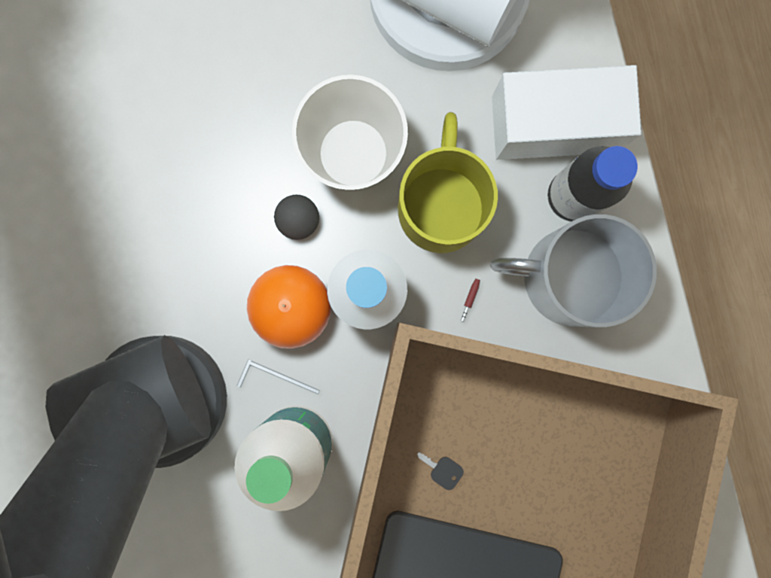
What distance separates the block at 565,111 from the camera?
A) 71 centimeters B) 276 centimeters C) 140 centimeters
A) 71 centimeters
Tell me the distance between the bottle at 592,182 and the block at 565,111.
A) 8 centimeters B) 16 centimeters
A) 8 centimeters
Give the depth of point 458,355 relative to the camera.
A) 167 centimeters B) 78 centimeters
B) 78 centimeters
